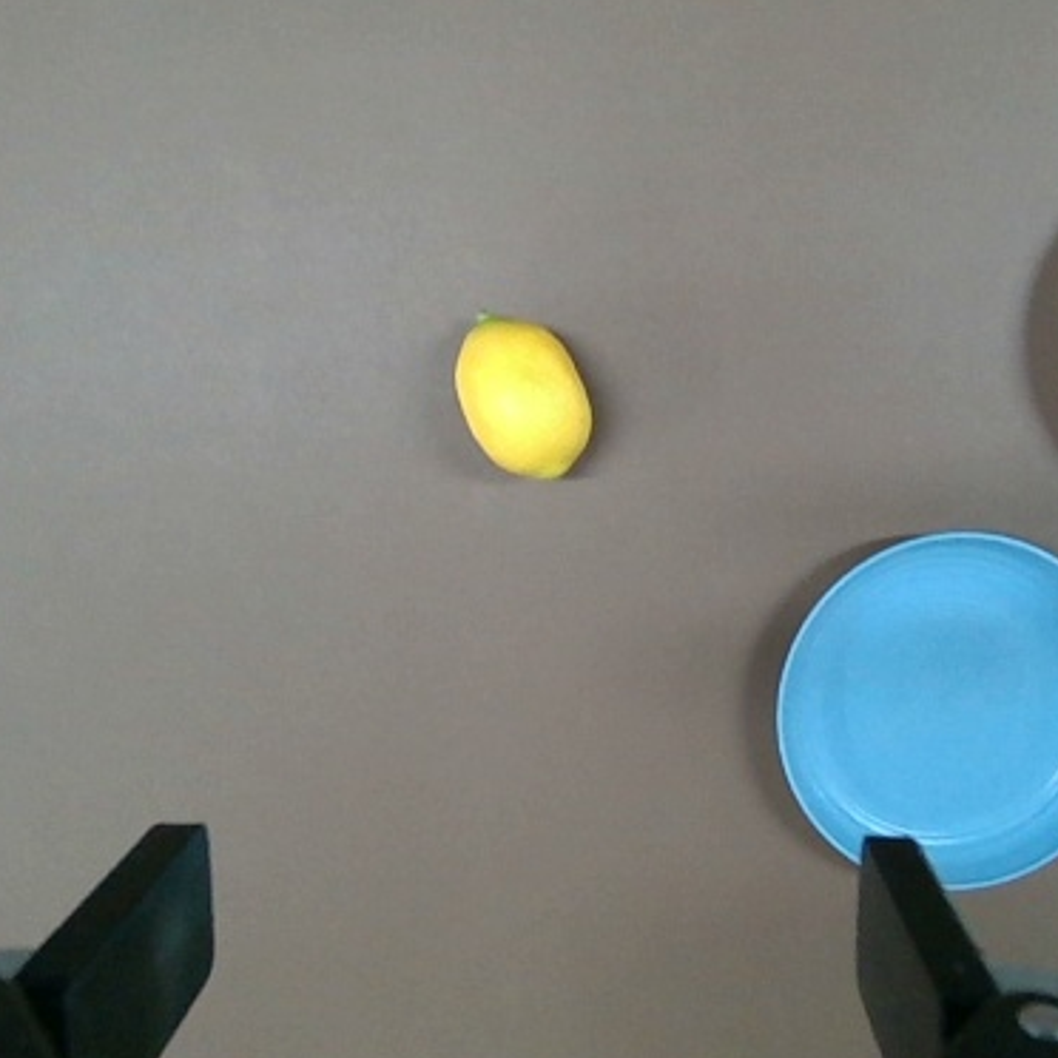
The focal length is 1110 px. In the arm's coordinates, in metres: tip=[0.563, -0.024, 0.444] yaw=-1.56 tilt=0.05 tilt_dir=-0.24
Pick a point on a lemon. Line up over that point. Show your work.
Lemon: pixel (524, 402)
Going straight down, the gripper lands at: (579, 554)
Offset right in the image ≈ -0.025 m
Offset up in the image ≈ 0.083 m
Image right, in the arm's axes = (cos(yaw), sin(yaw)) = (cos(-1.56), sin(-1.56)) = (0.011, -1.000)
Image up, in the arm's axes = (-sin(yaw), cos(yaw)) = (1.000, 0.011)
Move = offset right · image right + offset up · image up = -0.025 · (0.011, -1.000) + 0.083 · (1.000, 0.011) = (0.083, 0.026) m
Goal = tip + move = (0.563, -0.024) + (0.083, 0.026) = (0.646, 0.002) m
Length of the move = √(0.083² + 0.026²) = 0.087 m
Lined up already (within 0.02 m)? 0.087 ≥ 0.02, so no
